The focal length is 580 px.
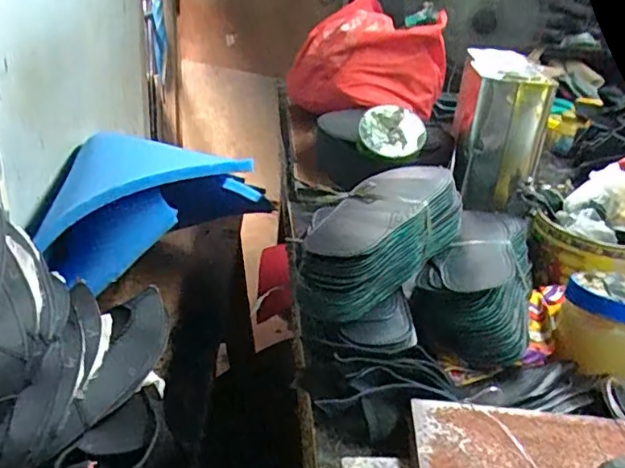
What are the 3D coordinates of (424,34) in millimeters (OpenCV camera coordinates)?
(232, -411, 1199)

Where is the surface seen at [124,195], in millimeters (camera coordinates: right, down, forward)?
(-282, -57, 872)

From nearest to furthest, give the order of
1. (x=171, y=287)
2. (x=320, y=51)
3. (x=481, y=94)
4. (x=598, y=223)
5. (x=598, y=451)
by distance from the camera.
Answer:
(x=598, y=451) < (x=598, y=223) < (x=481, y=94) < (x=171, y=287) < (x=320, y=51)

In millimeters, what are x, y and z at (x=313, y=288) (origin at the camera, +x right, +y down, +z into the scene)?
(1, 49, 527)

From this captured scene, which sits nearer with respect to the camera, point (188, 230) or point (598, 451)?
point (598, 451)

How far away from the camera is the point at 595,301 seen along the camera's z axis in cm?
55.0

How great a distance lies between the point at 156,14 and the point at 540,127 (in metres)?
1.91

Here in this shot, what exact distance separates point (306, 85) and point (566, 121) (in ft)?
1.94

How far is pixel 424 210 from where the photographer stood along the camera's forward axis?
59.5 cm

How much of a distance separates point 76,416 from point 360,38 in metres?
0.88

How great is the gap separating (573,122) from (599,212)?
705 mm

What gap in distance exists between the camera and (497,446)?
44.1 cm

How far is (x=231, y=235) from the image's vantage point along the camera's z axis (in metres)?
1.35

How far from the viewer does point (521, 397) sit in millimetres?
516

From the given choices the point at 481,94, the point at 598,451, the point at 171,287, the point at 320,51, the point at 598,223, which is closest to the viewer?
the point at 598,451

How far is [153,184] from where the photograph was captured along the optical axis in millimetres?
880

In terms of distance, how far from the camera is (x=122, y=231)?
89.2 cm

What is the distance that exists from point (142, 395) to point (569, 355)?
0.53 meters

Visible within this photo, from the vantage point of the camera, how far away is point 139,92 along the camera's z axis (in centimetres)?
175.9

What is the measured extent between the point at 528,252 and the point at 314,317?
1.018ft

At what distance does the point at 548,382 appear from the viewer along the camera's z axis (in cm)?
53.6

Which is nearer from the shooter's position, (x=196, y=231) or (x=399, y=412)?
(x=399, y=412)

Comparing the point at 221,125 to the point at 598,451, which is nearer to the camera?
the point at 598,451
